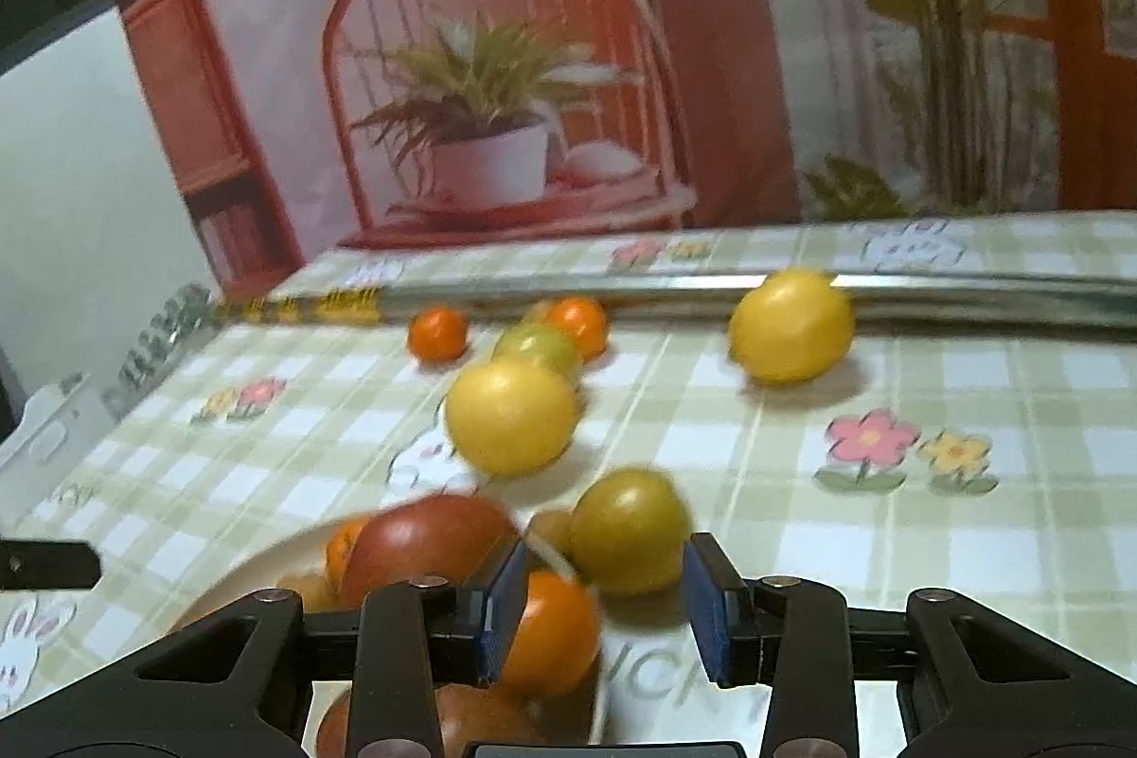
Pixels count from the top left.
Query: The lemon at (x=790, y=326) width? Report lengths in centimetres.
Result: 5.9 centimetres or so.
Query: How wide is the yellow fruit at (x=506, y=412) from the gripper's point of view? Report lengths in centimetres.
Result: Approximately 6.2 centimetres.
